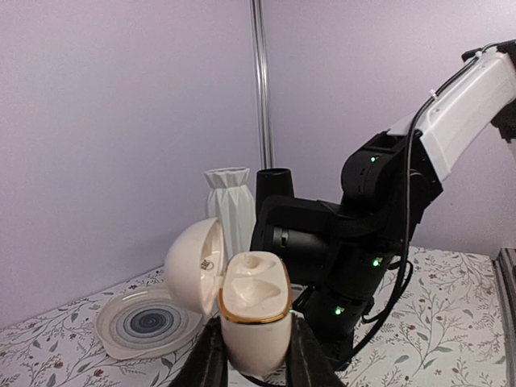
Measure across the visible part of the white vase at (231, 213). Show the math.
Physical size ≈ 7.4 cm
Edge pixels: (207, 216), (255, 212)
Size in pixels = √((255 − 207)² + (216 − 212)²) = 48 px
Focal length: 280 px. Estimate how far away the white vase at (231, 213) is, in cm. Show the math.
Depth = focal length × physical size / size in pixels = 280 × 7.4 / 48 = 43.2 cm
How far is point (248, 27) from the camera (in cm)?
81.6
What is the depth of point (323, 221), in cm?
20.8
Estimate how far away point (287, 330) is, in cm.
7.2
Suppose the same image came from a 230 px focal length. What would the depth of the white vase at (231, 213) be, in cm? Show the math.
Depth = focal length × physical size / size in pixels = 230 × 7.4 / 48 = 35.5 cm
